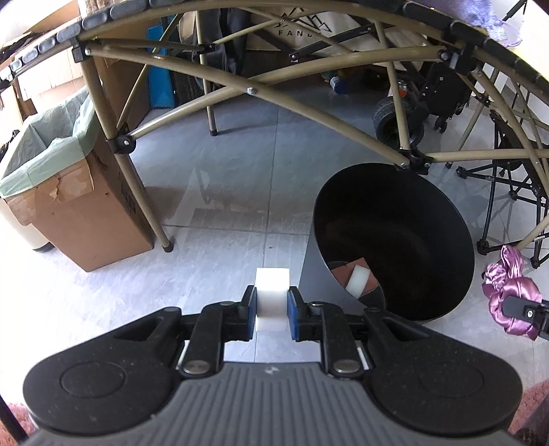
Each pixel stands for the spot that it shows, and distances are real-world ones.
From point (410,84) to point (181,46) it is 28.4 inches.
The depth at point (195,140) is 30.5 inches.
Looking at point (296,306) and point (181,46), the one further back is point (181,46).
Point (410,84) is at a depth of 26.7 inches.
